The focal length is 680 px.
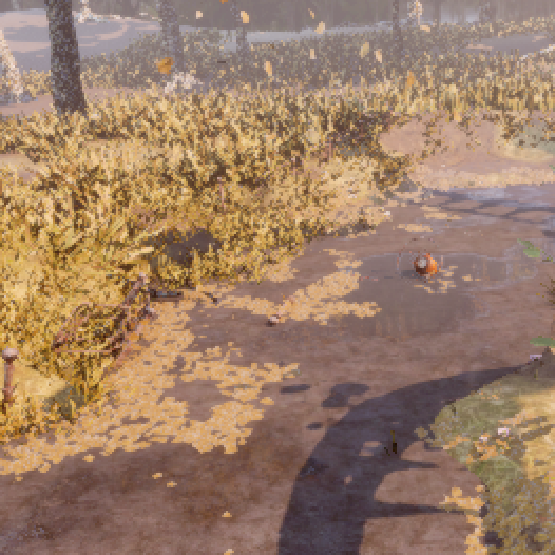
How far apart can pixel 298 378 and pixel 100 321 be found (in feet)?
14.1

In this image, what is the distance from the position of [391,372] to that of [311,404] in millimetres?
1451

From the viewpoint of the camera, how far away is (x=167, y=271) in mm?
16201

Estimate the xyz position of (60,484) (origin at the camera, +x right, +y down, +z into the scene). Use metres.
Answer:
(-2.48, 2.48, 8.39)

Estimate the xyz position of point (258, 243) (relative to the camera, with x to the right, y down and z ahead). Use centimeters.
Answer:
(-33, -77, 1749)

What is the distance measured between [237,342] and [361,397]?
3089 millimetres

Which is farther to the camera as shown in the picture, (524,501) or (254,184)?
(254,184)

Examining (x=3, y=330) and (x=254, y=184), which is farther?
(x=254, y=184)

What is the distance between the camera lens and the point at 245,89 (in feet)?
160

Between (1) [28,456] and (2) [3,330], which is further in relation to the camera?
(2) [3,330]

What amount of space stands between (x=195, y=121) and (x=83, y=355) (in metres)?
17.2

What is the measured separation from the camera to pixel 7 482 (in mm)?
8592

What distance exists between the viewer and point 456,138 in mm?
26856

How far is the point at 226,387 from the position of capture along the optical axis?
33.8 feet

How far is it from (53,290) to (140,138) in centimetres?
1517

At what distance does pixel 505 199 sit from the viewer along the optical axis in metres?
20.6

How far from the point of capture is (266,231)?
60.2 feet

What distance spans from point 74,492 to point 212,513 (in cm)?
177

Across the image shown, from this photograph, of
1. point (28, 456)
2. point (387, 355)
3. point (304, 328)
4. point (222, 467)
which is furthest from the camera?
point (304, 328)

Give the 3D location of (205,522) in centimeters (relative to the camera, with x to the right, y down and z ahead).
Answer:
(-73, 264, 728)

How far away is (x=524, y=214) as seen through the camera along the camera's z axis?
18651mm

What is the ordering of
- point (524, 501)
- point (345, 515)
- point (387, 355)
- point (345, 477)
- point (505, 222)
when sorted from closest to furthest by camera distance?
1. point (524, 501)
2. point (345, 515)
3. point (345, 477)
4. point (387, 355)
5. point (505, 222)

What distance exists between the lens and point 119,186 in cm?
1929
